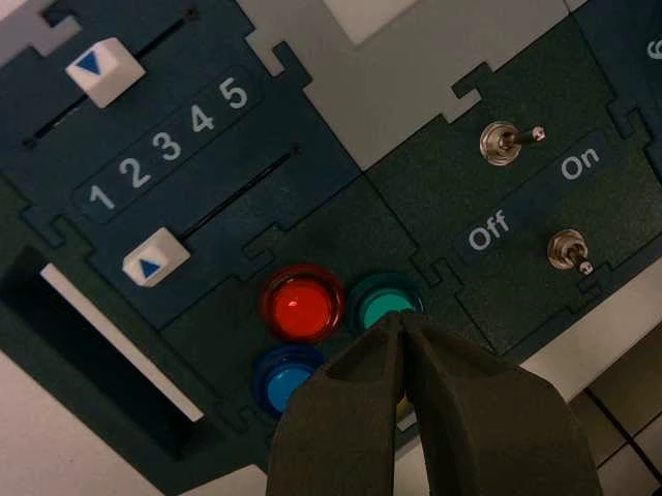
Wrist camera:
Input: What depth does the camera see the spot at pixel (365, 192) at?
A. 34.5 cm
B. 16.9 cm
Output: B
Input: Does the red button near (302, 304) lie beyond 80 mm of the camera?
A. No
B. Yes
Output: B
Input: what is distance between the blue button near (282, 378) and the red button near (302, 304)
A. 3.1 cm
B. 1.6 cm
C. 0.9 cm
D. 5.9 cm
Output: A
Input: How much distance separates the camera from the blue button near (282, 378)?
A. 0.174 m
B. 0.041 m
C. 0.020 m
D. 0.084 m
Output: A
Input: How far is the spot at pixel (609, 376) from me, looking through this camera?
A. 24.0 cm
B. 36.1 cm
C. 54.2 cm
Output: B
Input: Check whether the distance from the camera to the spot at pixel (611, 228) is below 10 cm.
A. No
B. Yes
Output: A
